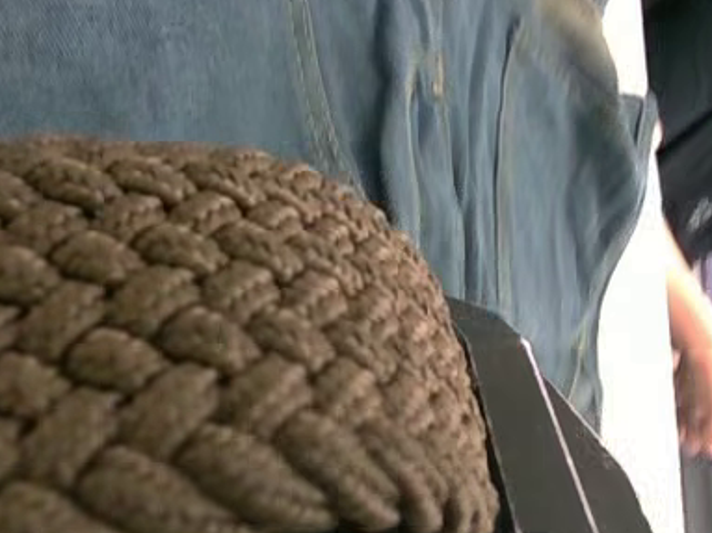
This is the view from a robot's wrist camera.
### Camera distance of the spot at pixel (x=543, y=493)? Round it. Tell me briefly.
About 6 cm from the camera.

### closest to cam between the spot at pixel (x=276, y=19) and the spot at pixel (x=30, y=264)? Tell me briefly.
The spot at pixel (x=30, y=264) is the nearer one.

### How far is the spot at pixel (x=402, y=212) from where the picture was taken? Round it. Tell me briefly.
24 cm, roughly.

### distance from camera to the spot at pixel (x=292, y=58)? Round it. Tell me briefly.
Depth: 21 cm.

